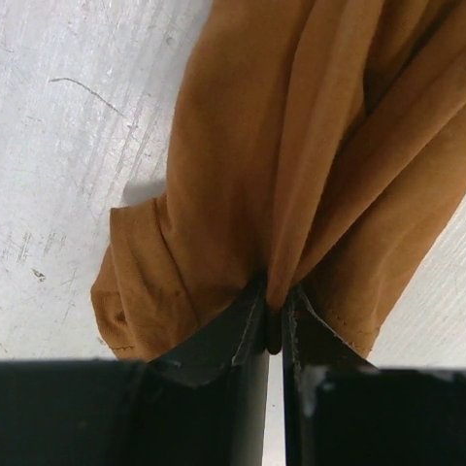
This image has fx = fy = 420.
How much does the wrist need to advance for the fingertips to be even with the fabric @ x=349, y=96 (millimeters)?
=> 14 mm
Is the fabric right of the gripper or left of it?
=> Right
